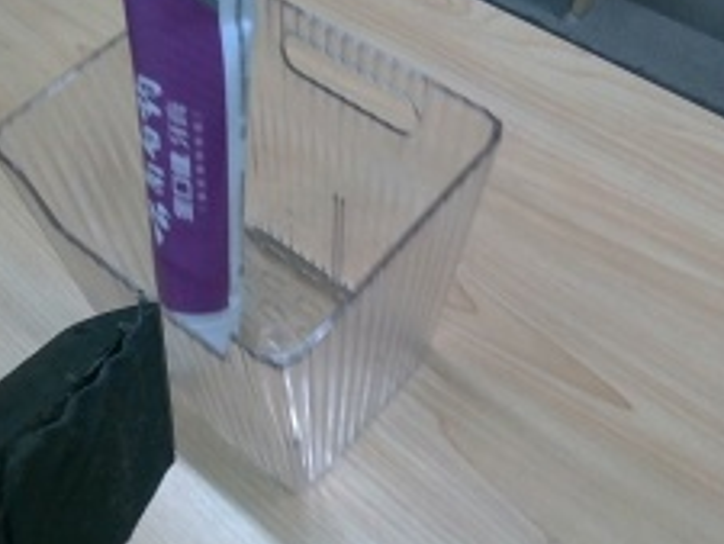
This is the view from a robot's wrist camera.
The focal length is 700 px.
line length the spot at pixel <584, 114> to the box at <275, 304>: 7.7 in
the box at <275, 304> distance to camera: 11.3 in
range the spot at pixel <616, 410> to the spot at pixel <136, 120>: 7.9 in
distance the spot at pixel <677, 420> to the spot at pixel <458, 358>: 3.4 in
